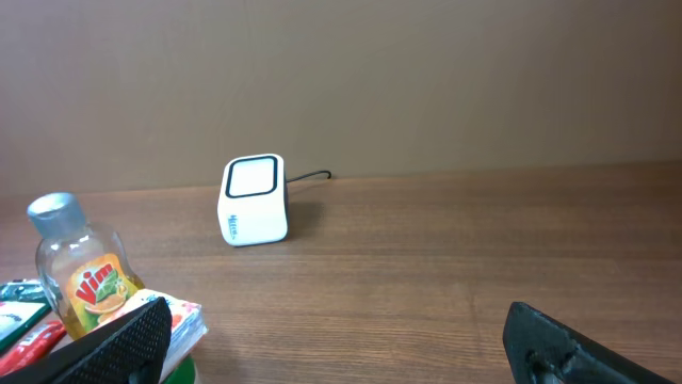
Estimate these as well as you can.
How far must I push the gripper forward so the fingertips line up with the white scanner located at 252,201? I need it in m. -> Looks like 0.335 m.
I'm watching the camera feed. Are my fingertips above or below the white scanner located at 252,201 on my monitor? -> In the picture, the fingertips are below the white scanner located at 252,201.
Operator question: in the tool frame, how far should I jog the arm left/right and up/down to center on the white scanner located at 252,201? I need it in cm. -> The gripper should go 11.5 cm to the left and 12.9 cm down.
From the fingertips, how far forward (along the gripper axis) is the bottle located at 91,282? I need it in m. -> Around 0.148 m to go.
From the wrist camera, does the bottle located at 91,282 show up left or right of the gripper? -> Left, judging by the image.
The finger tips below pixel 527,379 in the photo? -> No.
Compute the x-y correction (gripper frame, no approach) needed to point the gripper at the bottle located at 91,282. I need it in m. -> The in-plane displacement from the gripper axis to the bottle located at 91,282 amounts to 0.200 m to the left and 0.111 m down.
